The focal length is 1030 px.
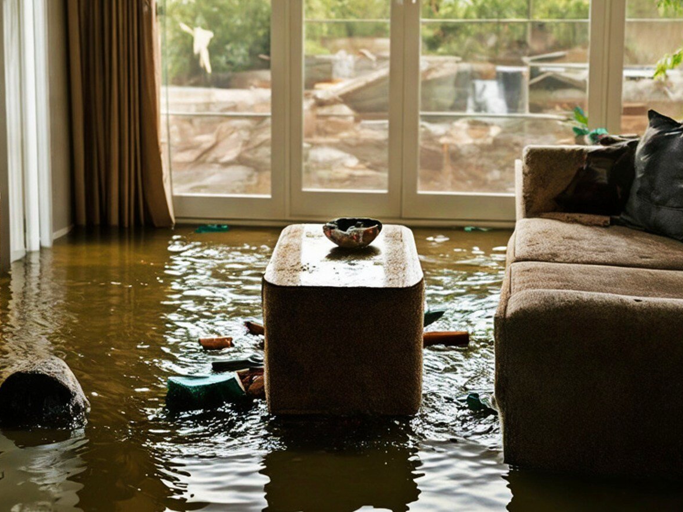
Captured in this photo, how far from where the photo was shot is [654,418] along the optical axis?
2.43 meters

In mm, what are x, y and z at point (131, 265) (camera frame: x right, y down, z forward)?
(-1017, 45, 4996)

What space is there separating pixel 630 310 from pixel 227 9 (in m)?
4.11

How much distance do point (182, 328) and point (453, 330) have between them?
1.01 meters

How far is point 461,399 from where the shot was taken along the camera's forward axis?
121 inches

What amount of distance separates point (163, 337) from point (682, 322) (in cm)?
197

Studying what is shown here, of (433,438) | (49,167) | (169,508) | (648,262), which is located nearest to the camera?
(169,508)

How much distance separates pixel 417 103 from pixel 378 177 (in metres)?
0.49

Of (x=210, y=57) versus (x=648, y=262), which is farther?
(x=210, y=57)

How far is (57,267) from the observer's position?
4936 mm

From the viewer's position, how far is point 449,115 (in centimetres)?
603

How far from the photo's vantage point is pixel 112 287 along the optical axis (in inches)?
178

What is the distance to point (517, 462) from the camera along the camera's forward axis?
8.36ft

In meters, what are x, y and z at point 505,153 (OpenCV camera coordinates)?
(0.95, -0.60, 6.02)

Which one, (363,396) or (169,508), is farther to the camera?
(363,396)

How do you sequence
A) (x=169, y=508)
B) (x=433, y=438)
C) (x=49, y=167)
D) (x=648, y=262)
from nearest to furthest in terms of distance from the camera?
1. (x=169, y=508)
2. (x=433, y=438)
3. (x=648, y=262)
4. (x=49, y=167)

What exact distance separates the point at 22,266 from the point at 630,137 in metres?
2.88

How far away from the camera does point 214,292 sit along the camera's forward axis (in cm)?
443

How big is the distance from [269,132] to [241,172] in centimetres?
30

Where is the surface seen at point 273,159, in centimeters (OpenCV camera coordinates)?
(-41, -57, 612)

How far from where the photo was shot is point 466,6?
232 inches

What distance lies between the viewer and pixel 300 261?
318 centimetres

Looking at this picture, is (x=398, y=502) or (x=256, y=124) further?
(x=256, y=124)
